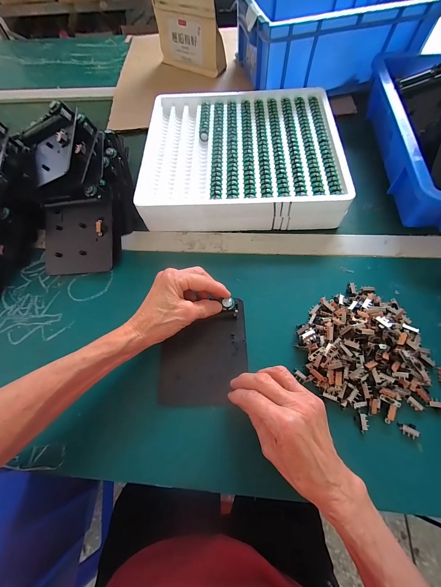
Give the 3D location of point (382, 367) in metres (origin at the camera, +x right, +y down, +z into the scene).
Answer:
(0.184, 0.084, 0.271)

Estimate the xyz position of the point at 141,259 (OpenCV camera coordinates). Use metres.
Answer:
(-0.125, -0.054, 0.377)

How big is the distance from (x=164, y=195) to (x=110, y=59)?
63.7 cm

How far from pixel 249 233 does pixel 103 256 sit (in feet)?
0.754

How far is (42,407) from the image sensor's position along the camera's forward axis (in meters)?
0.216

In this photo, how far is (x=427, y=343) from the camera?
0.968 feet

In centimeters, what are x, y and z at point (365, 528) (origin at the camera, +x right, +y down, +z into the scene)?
(12.6, 20.4, 20.6)

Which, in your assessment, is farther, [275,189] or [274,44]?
[274,44]

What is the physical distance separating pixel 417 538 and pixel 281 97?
4.388 ft

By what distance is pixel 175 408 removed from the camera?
0.936ft

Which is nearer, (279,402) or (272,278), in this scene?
(279,402)

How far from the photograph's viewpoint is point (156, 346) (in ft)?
1.016

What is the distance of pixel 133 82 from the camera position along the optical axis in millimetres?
576

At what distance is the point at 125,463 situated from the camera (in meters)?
0.266

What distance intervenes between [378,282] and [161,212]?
33.1 centimetres

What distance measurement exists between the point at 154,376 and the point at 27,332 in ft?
0.653

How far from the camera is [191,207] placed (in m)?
0.357

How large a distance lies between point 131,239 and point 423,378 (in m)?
0.437

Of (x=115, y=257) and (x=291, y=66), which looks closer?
(x=115, y=257)

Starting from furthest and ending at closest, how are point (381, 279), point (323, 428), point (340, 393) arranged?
point (381, 279) → point (340, 393) → point (323, 428)

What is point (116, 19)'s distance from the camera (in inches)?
58.05

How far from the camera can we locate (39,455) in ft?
0.903

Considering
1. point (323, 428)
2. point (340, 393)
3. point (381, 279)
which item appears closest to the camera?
point (323, 428)
